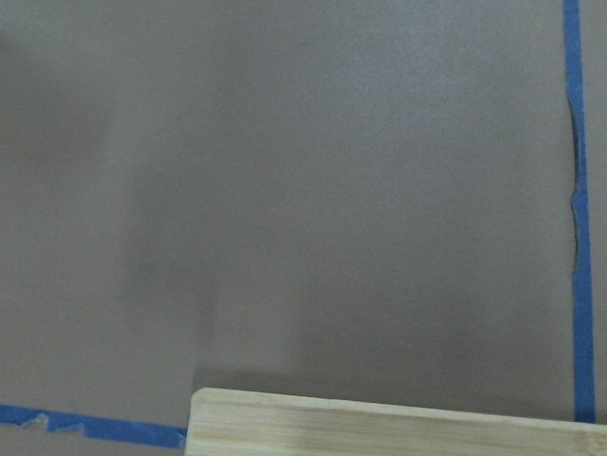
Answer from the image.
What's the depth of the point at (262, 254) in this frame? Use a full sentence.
Measured from the camera, the point at (262, 254) is 0.240 metres away.
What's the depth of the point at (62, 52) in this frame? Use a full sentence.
Measured from the camera, the point at (62, 52) is 0.274 metres away.
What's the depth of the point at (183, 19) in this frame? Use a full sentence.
Measured from the camera, the point at (183, 19) is 0.277 metres away.
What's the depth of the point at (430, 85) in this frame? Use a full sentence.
Measured from the camera, the point at (430, 85) is 0.260 metres away.
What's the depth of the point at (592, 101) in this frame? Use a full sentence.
Measured from the camera, the point at (592, 101) is 0.255 metres away.
